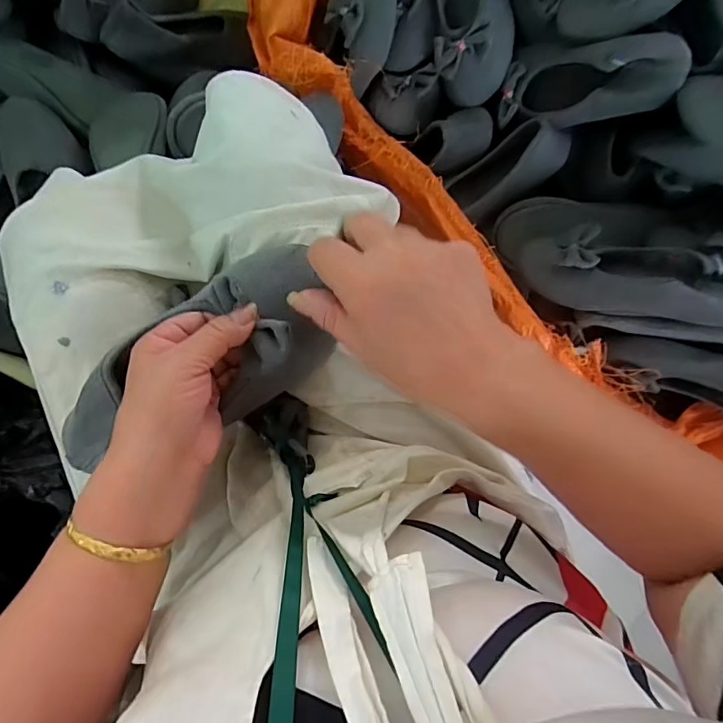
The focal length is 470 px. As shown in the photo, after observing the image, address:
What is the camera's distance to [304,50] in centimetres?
55.9

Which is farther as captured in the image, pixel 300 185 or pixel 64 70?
pixel 64 70

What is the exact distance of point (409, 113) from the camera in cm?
63.8

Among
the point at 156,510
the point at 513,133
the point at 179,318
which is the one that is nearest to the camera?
the point at 156,510

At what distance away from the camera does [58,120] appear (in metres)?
0.58

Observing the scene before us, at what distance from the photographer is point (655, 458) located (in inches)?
10.85

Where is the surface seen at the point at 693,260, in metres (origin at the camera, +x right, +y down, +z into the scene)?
(0.364, -0.111, 0.519)

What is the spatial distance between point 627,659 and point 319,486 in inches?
7.73

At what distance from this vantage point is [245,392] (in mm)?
356

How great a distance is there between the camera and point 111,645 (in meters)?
0.27

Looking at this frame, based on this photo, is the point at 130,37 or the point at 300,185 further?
the point at 130,37

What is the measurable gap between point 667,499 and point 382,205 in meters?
0.30

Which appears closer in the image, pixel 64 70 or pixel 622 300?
pixel 622 300

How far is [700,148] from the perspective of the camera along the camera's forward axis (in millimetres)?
487

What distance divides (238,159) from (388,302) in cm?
19.9

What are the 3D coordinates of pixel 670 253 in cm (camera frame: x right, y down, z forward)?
(34.9, -12.2, 53.4)

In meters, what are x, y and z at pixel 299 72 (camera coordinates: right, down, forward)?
(-0.074, -0.343, 0.562)

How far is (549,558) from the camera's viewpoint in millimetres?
327

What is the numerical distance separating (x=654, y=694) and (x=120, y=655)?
0.28 metres

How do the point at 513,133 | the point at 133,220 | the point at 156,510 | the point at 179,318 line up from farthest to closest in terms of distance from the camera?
the point at 513,133 → the point at 133,220 → the point at 179,318 → the point at 156,510

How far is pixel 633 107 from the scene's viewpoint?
51.7 centimetres

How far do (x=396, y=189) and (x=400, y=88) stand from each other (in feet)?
0.52

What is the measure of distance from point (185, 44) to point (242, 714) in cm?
79.5
